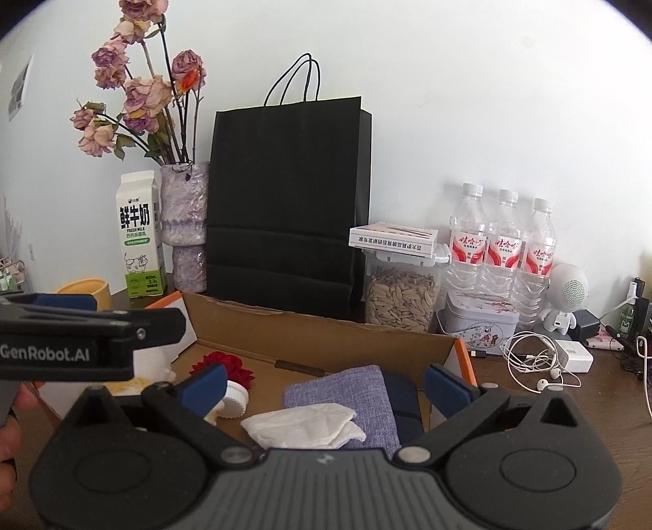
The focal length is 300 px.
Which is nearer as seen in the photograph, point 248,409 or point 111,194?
point 248,409

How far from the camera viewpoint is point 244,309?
0.331 meters

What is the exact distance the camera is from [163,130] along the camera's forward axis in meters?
0.395

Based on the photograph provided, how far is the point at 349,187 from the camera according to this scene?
15.02 inches

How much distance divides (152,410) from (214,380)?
41 millimetres

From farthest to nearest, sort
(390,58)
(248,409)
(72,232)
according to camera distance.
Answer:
(72,232) > (390,58) > (248,409)

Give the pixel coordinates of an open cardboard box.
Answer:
(309,326)

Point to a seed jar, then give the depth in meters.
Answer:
(401, 294), 0.407 meters

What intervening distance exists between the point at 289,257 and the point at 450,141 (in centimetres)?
32.5

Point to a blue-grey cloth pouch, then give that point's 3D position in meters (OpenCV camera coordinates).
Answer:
[346,391], at (0.017, 0.086, 0.259)

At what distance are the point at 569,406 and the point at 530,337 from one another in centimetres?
42.4

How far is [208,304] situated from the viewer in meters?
0.343

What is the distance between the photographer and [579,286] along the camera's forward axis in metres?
0.366

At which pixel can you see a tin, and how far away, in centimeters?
(481, 322), 37.1 centimeters

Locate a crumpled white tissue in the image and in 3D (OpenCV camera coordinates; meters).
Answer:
[303,424], at (-0.015, 0.086, 0.190)

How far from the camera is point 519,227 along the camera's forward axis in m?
0.404

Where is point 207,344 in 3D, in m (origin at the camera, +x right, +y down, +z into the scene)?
(-0.152, 0.063, 0.363)

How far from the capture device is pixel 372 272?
1.362ft

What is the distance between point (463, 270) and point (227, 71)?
0.590 m

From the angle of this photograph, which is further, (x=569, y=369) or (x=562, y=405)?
(x=569, y=369)

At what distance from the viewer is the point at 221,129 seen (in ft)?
1.372

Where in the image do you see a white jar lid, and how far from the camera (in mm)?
(233, 402), 239 mm

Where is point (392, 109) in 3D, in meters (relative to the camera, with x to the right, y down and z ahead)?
(0.110, -0.309, 0.429)
